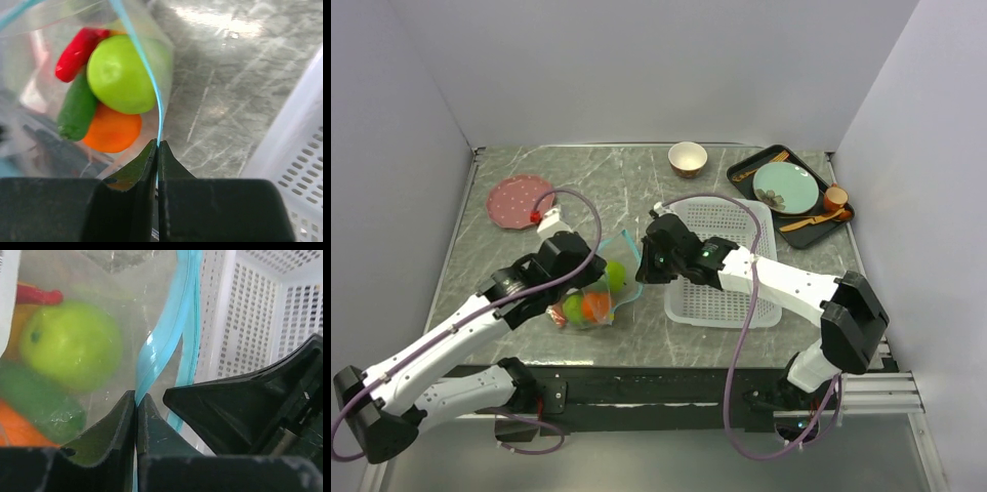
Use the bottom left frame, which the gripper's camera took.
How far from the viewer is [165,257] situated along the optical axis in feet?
1.263

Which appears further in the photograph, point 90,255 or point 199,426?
point 90,255

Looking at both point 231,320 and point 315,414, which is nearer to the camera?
point 315,414

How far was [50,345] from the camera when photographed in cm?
22.7

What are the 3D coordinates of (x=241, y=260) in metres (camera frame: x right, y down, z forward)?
(0.123, -0.170, 0.455)

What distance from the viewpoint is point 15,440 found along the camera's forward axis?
0.213 m

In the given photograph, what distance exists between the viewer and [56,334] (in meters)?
0.231

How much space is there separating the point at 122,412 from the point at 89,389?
0.141 m

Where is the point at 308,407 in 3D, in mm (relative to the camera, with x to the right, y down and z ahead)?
(87, 21, 179)

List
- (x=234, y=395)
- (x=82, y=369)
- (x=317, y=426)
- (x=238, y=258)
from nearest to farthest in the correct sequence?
(x=317, y=426) → (x=234, y=395) → (x=82, y=369) → (x=238, y=258)

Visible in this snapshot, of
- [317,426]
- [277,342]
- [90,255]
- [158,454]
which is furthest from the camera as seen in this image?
[277,342]

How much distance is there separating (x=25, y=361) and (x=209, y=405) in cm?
14.2

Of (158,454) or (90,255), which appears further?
(90,255)

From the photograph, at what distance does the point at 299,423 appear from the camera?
0.591 ft

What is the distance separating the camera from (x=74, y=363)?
0.233 meters

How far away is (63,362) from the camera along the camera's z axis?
0.229m

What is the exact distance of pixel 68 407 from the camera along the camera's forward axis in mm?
236

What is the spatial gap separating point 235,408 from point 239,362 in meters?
0.276

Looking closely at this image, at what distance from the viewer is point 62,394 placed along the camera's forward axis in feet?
0.765

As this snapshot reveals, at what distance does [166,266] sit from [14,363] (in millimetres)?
241

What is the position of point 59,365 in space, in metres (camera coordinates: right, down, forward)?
(-0.079, -0.004, 0.229)

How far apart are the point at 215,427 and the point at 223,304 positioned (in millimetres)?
142

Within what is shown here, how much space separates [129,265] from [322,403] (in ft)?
0.892
